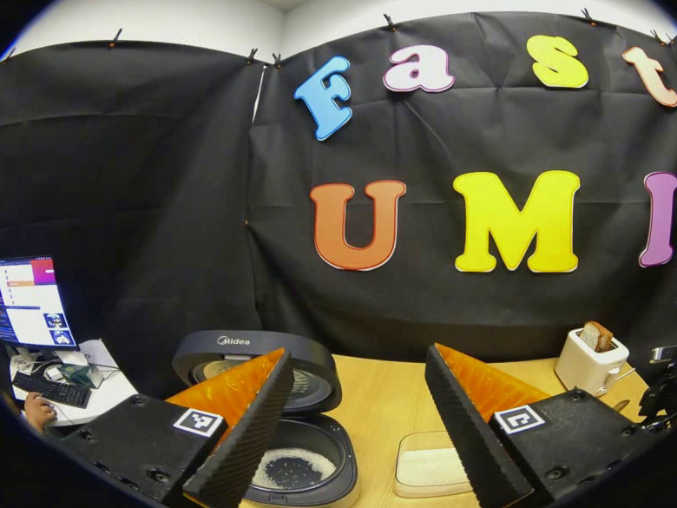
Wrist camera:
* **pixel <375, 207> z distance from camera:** 0.78 m
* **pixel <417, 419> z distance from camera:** 0.48 m
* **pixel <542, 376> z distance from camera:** 0.51 m
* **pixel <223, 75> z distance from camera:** 0.83 m
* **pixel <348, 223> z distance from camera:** 0.84 m
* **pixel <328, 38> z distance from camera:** 0.83 m
